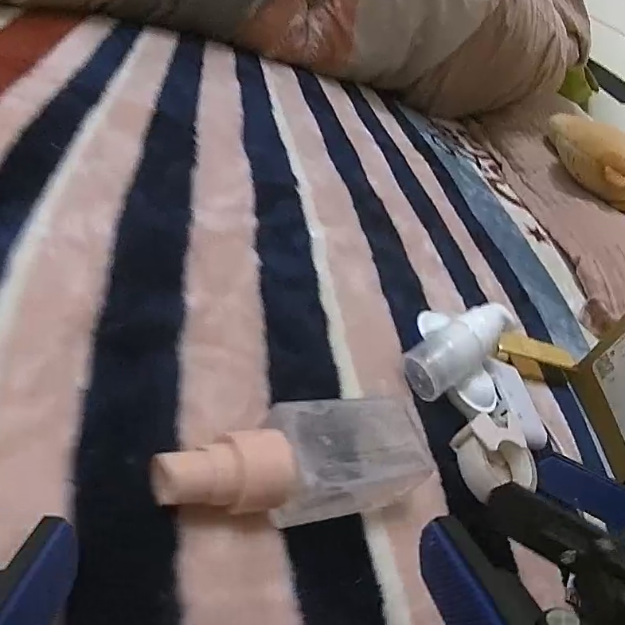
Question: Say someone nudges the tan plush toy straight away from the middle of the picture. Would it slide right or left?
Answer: Right

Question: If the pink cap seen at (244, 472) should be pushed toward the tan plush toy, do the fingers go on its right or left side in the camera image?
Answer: Left

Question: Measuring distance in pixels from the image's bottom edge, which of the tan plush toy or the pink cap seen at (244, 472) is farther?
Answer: The tan plush toy

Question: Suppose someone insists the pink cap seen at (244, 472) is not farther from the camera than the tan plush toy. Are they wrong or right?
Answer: Right

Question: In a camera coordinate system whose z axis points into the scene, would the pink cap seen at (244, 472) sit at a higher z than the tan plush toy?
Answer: No

